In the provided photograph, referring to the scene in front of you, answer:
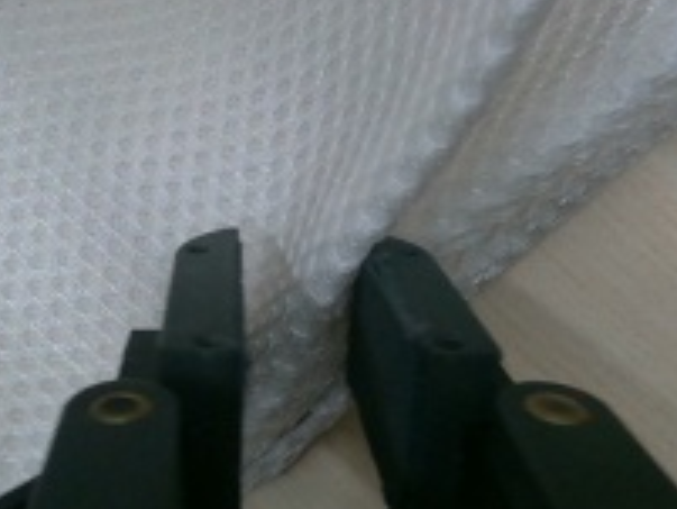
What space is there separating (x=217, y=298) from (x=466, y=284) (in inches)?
1.42

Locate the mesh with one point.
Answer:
(28,99)

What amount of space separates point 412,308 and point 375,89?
0.118 ft

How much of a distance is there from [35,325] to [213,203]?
3.3cm

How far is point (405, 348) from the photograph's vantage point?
74 millimetres

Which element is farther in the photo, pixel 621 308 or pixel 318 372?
pixel 621 308

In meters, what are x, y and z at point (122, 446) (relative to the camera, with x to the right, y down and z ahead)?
(-0.019, 0.017, 0.062)

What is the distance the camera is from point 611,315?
0.12 metres

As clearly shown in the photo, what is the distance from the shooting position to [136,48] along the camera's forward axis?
112mm

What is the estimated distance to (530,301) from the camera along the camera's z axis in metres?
0.12

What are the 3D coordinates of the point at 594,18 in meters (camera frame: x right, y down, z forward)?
(0.032, -0.030, 0.099)

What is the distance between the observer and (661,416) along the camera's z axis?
0.12 metres

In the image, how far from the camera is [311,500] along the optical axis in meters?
0.12

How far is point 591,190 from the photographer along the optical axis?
4.51 inches

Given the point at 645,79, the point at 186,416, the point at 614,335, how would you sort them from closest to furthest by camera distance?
the point at 186,416 < the point at 645,79 < the point at 614,335

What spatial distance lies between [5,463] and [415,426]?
0.06 meters

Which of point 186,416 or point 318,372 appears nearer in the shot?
point 186,416

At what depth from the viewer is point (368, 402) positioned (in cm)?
8.5
